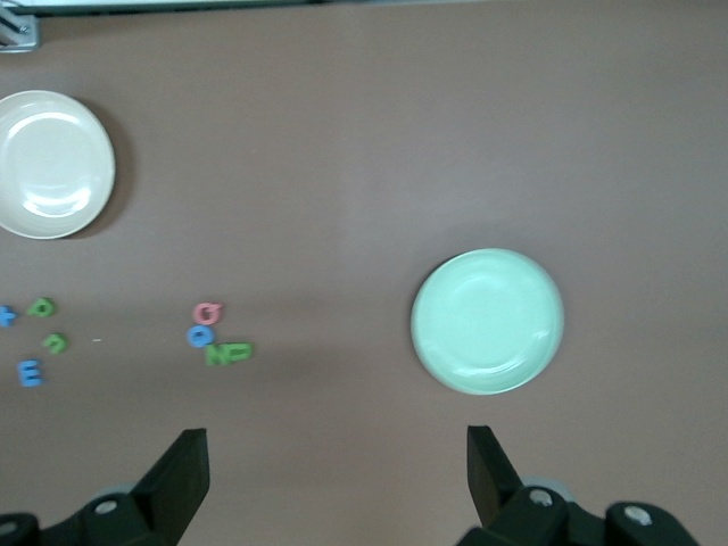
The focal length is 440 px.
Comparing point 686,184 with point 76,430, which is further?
point 76,430

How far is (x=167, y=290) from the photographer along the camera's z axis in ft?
2.05

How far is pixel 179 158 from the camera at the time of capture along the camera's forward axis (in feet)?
2.01

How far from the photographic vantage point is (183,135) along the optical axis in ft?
2.00

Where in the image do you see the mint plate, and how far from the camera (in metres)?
(487, 323), 0.614 metres

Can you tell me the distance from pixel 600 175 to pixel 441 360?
0.34 meters

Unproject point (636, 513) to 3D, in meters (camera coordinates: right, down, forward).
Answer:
(0.058, 0.052, 0.094)

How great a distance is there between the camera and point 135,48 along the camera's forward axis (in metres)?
0.60

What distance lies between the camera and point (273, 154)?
0.61 meters

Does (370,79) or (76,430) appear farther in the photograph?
(76,430)

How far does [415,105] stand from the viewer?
1.970 ft

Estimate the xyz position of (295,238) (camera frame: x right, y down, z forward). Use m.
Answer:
(-0.100, -0.051, 0.616)

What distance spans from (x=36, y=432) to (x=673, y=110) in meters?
1.01

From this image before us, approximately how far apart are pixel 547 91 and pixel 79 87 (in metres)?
0.65

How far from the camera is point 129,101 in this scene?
608 mm

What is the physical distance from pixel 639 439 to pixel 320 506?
1.546 ft

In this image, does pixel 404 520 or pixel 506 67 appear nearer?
pixel 506 67

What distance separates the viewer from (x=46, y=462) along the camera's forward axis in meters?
0.65
